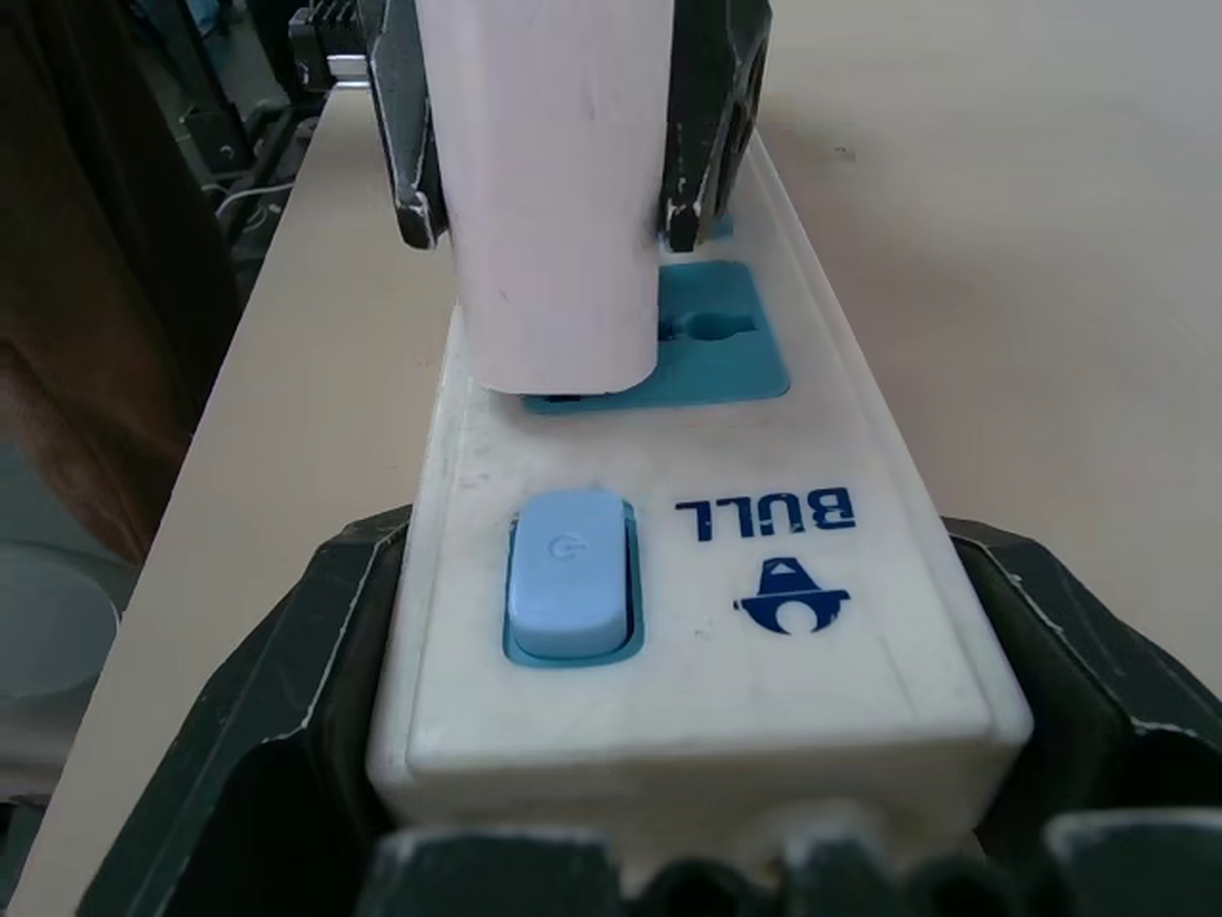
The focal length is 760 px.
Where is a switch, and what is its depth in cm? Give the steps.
Location: (568, 568)
Endpoints: (510, 574), (627, 574)
Size in the image = 627 - 510 = 117 px
Actual size: about 1.1 cm
Depth = focal length * actual size / size in the image = 760 * 1.1 / 117 = 7.1 cm
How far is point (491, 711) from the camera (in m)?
0.064
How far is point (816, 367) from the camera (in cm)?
9.3
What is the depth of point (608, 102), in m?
0.067
